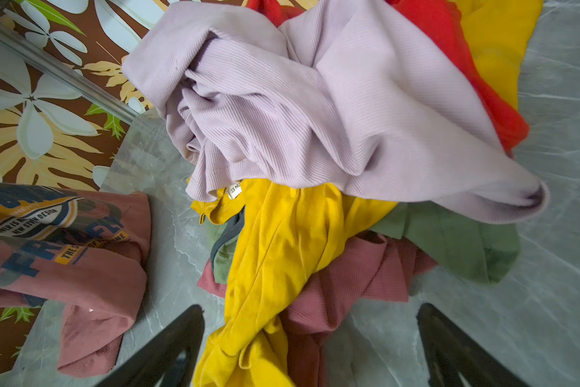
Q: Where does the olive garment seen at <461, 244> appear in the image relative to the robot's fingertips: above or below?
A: In the image, the olive garment seen at <461, 244> is above the robot's fingertips.
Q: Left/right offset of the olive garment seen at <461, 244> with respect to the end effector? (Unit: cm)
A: About 10.8 cm right.
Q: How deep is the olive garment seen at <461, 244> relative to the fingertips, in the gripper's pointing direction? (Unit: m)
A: Still 0.057 m.
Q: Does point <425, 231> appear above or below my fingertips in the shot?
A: Point <425, 231> appears above the fingertips in the shot.
